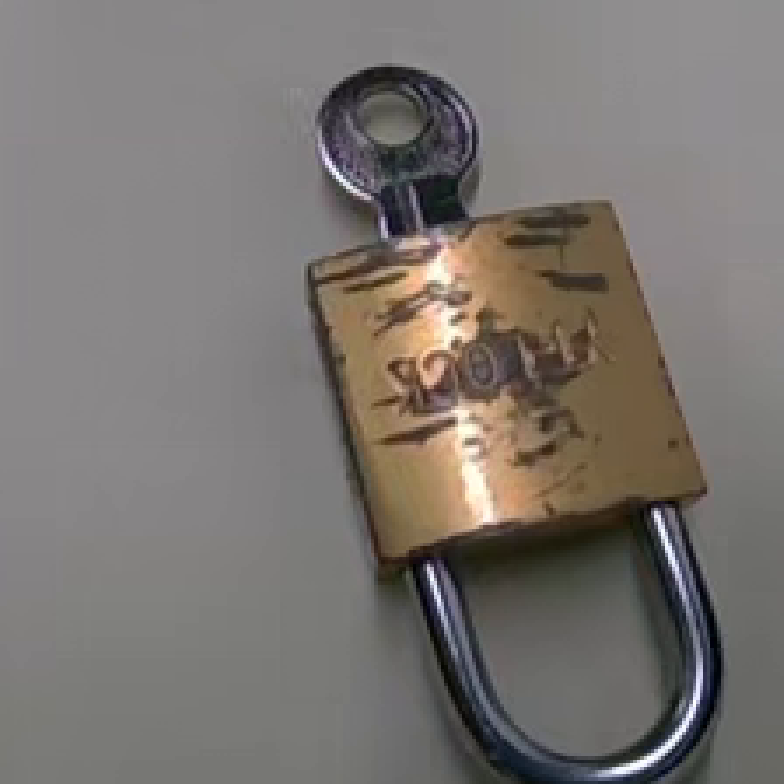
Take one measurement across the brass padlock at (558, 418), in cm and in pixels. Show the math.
Actual size ≈ 2.3 cm
Endpoints: (357, 479), (668, 385)
Apparent size = √((668 − 357)² + (479 − 385)²) = 325 px
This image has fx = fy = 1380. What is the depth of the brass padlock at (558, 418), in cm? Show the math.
Distance = focal length × actual size / apparent size = 1380 × 2.3 / 325 = 9.8 cm
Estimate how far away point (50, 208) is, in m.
0.113
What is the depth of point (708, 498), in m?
0.101
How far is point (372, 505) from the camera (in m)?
0.095
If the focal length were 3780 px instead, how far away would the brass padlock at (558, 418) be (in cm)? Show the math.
Distance = focal length × actual size / apparent size = 3780 × 2.3 / 325 = 26.8 cm
